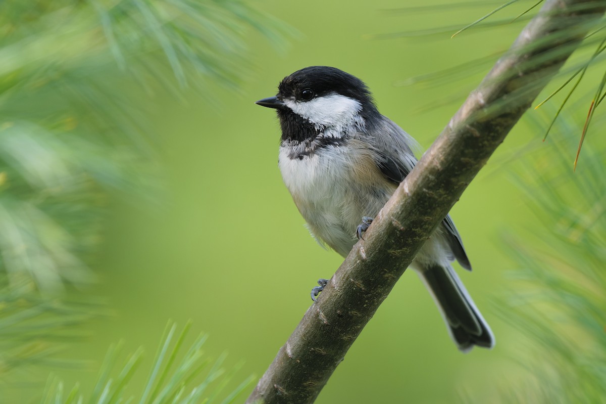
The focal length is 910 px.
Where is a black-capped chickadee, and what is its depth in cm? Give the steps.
Pixel: (360, 182)
Endpoints: (285, 78), (489, 348)
Apparent span = √((489 - 285)² + (348 - 78)²) = 338 px
Real span ≈ 12.0 cm
Depth = focal length × real span / apparent span = 910 × 12.0 / 338 = 32.3 cm
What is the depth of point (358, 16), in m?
0.429
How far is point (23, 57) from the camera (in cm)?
25.2
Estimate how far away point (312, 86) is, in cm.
33.7
